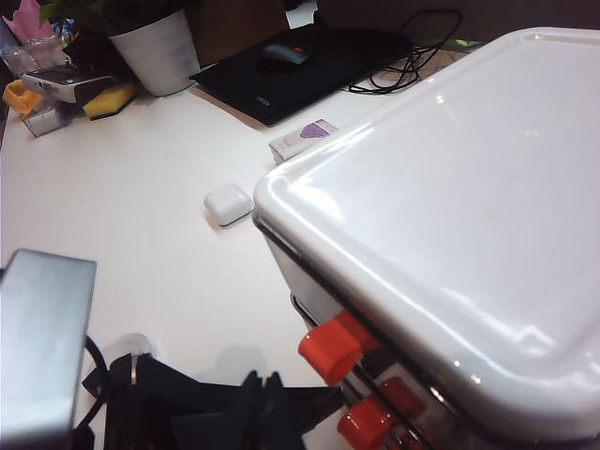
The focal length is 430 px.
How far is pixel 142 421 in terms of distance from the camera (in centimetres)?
16.9

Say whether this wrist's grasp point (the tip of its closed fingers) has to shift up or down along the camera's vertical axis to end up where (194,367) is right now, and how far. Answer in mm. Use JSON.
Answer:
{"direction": "down", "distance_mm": 69}

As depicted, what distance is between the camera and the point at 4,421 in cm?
8.7

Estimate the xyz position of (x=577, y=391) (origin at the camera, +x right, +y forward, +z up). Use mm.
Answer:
(51, 80, -32)

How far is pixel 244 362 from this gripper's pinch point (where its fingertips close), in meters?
0.224

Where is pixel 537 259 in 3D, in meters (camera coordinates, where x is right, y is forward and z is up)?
(0.057, 0.104, -0.009)

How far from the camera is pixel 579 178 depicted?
12.1 cm

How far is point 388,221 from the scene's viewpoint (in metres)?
0.131

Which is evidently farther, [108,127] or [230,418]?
[108,127]

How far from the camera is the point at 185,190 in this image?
54.3cm

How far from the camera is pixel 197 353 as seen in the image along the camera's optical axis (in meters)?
0.327

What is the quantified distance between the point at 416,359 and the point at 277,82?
2.134ft

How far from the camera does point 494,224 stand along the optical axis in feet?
0.385

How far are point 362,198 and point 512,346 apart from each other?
6.9 centimetres

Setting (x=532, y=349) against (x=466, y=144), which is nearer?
(x=532, y=349)

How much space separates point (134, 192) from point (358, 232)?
20.26 inches

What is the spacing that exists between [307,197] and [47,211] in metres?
0.590

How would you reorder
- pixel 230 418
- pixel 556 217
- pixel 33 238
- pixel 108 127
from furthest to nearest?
1. pixel 108 127
2. pixel 33 238
3. pixel 556 217
4. pixel 230 418

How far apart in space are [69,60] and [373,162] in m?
1.152

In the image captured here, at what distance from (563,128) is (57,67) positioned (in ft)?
3.775

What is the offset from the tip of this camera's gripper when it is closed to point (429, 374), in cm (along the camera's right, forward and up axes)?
(3.7, 0.1, 0.3)

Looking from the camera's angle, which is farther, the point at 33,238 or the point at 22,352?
the point at 33,238

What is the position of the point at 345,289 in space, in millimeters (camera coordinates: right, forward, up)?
(11, 122, -19)

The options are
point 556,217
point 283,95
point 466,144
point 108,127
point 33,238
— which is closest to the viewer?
point 556,217

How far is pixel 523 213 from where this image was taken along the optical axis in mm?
117

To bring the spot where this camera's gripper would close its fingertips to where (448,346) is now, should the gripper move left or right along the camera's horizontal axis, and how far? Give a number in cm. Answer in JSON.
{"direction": "right", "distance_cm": 4.0}

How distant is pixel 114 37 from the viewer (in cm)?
83.8
